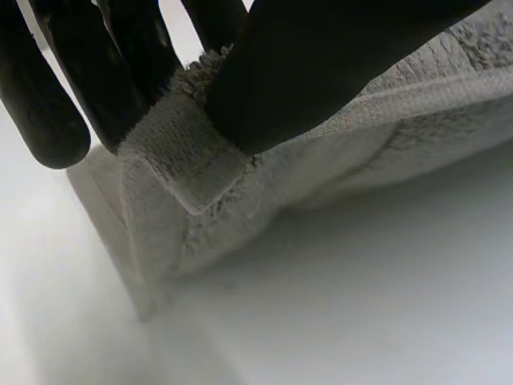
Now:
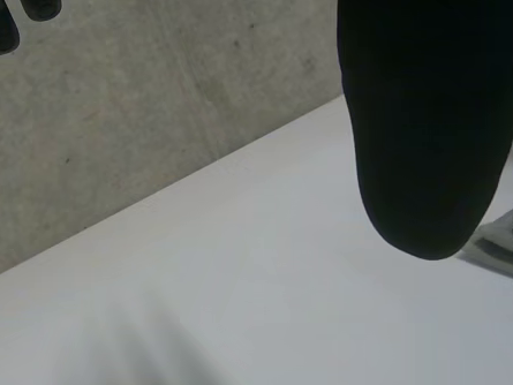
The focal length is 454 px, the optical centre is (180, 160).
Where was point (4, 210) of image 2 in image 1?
out of view
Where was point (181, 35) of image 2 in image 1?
out of view
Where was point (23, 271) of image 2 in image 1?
out of view
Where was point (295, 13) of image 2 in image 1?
out of view
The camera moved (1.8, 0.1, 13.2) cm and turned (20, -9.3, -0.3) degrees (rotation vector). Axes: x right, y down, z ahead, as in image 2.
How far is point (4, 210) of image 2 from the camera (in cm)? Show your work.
Same point in image 1: out of view, so can't triangulate
Depth by eye ≈ 61.3 cm
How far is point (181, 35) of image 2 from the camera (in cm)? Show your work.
Same point in image 1: out of view, so can't triangulate
Depth by eye ≈ 67.2 cm
